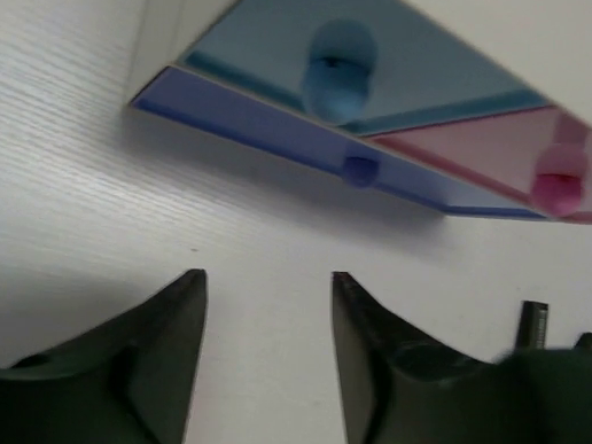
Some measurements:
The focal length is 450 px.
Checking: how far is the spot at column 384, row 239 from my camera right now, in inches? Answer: 11.7 inches
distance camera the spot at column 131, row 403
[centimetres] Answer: 7.7 centimetres
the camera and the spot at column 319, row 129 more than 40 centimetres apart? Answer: no
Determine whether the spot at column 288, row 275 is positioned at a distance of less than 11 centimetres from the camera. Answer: no
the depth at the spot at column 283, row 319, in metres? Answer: 0.259 metres
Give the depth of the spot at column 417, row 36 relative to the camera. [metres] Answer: 0.096 metres
